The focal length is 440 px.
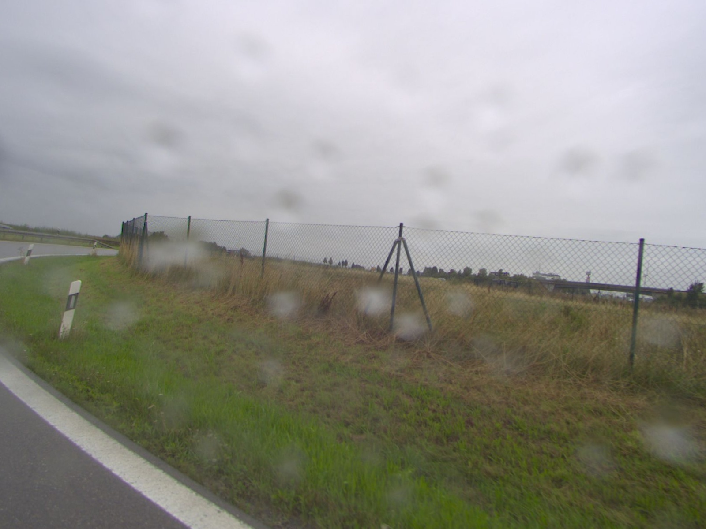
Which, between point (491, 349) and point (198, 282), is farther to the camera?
point (198, 282)

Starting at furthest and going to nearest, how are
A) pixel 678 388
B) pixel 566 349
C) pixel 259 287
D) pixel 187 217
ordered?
pixel 187 217, pixel 259 287, pixel 566 349, pixel 678 388

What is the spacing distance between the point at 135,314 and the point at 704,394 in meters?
9.66

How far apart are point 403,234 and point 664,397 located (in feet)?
12.6

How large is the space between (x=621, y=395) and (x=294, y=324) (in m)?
5.00

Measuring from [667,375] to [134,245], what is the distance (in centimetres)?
1524

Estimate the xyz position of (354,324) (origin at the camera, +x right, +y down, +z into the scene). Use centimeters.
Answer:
(2, 96, 716)

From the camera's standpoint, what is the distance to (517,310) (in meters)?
35.7

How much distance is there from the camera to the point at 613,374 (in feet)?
17.3

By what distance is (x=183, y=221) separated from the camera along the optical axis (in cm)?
1147

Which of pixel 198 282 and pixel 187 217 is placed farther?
pixel 187 217

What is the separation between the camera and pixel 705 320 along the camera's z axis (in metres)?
25.8

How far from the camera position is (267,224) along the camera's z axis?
9.01m

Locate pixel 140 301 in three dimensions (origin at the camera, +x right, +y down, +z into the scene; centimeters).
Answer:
(-497, 84, 1025)

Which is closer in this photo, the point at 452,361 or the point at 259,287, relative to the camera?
the point at 452,361

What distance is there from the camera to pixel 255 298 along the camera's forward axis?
29.1 ft

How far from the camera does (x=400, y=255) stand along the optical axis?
6.70 metres

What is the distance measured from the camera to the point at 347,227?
24.7 ft

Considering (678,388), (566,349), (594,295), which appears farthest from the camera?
(594,295)

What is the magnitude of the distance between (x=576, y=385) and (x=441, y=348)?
1.75m

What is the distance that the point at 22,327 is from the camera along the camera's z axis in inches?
258

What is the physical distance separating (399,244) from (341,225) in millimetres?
1261

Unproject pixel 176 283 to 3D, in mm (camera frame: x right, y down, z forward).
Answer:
(-4569, 479, 11297)
